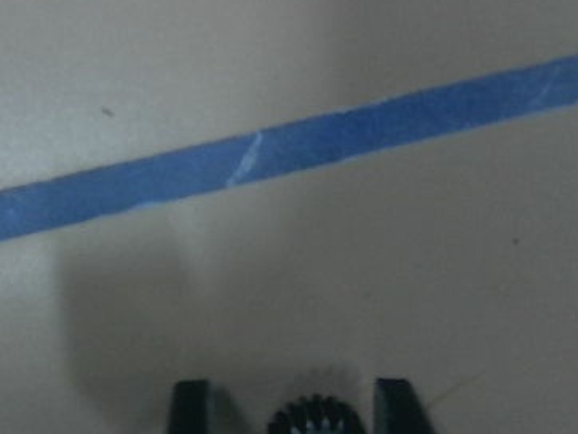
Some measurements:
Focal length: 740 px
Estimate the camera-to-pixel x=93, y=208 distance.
14.7cm
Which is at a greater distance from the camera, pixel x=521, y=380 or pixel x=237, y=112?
Pixel x=521, y=380
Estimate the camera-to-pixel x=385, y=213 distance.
15.5cm
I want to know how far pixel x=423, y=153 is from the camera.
15.3cm
